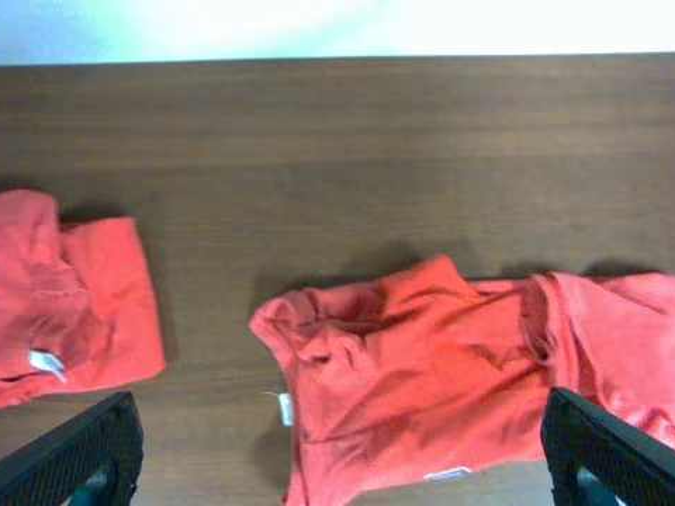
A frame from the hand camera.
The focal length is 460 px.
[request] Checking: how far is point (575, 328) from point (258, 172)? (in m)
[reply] 0.395 metres
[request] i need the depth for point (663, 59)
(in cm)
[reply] 60.7 centimetres
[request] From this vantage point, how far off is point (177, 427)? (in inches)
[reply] 18.7 inches
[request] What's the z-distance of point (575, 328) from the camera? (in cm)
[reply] 46.9 centimetres
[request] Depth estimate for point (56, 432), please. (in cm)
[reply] 7.5 centimetres
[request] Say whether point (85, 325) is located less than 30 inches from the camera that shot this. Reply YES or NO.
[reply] YES
